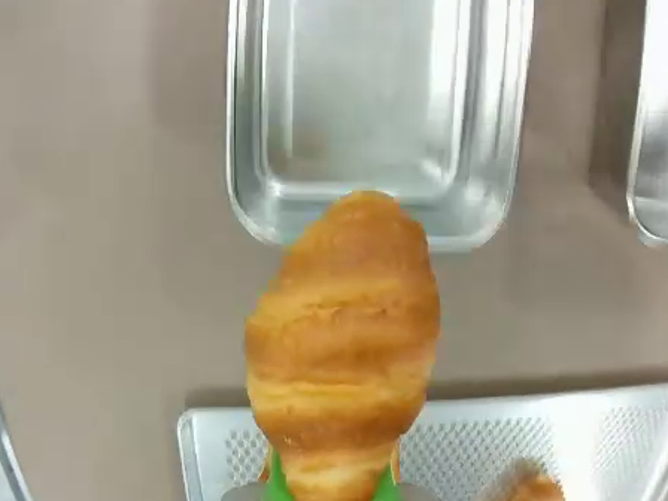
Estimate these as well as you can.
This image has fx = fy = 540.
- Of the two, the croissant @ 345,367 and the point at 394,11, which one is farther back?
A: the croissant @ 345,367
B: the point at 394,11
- B
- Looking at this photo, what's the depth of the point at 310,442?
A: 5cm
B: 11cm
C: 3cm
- B
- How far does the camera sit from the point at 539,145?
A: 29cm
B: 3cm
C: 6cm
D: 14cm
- A
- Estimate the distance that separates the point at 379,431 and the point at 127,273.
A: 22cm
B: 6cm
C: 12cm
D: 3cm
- A
